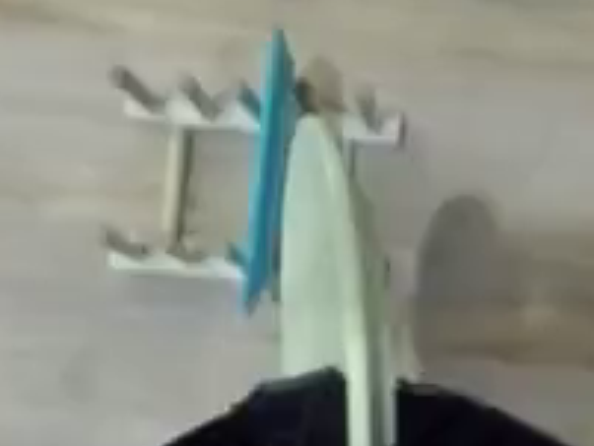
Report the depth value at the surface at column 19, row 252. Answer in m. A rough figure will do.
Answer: Around 0.52 m
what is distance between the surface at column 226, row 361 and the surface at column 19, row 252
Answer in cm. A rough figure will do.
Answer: Around 11 cm
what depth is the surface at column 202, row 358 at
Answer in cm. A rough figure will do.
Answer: Around 50 cm
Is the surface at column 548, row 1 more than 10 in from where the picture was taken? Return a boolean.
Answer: True
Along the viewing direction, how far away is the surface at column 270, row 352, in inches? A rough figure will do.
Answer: Around 20 in
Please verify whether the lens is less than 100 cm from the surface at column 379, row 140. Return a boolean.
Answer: True
